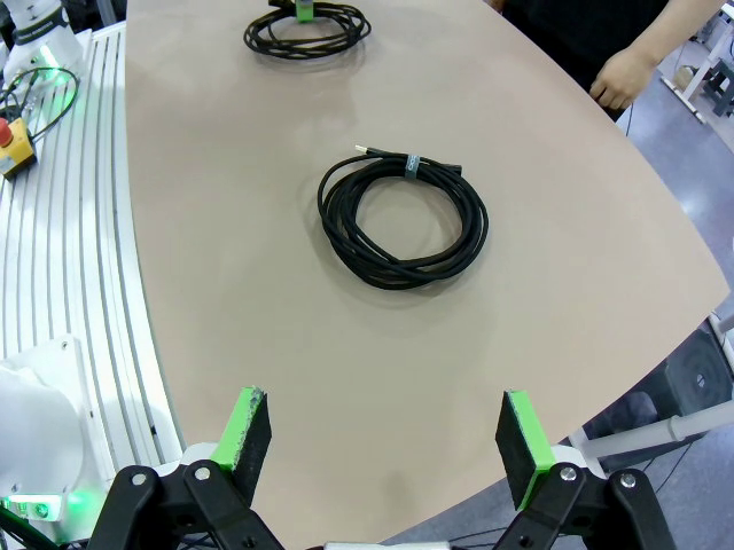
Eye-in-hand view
the spot at pixel <358, 487> distance from the spot at pixel <639, 378> (millimeters)	267
the spot at pixel <599, 152> camera depth (millimeters)	439
depth to the spot at pixel <666, 197> (millimeters)	424
lens-to-spot at pixel <184, 329> distance (millimeters)	299
point-to-point distance the spot at pixel <502, 214>–the spot at pixel <184, 329> (millimeters)	300
the spot at pixel <502, 214> or the spot at pixel <358, 487> in front	spot at pixel <358, 487>
the spot at pixel <639, 378> camera distance (millimeters)	317
